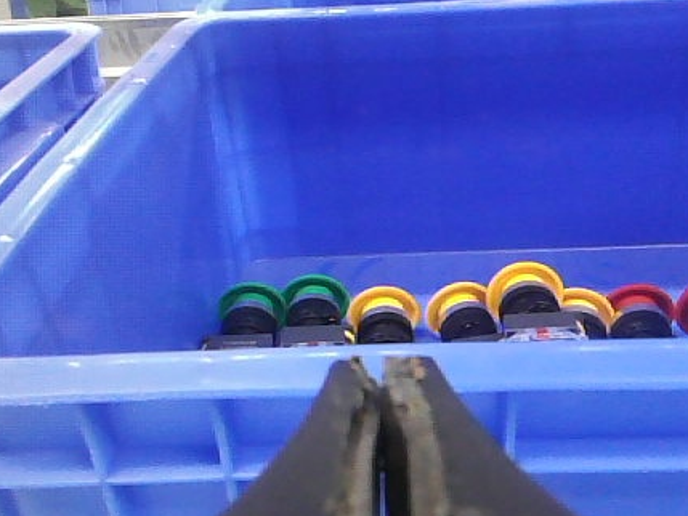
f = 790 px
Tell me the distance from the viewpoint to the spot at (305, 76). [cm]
45.1 centimeters

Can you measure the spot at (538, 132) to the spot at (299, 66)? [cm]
14.4 centimeters

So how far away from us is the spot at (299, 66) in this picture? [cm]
44.8 centimeters

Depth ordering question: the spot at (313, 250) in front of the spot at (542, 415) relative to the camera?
Nope

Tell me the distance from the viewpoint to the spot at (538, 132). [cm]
45.9 centimeters

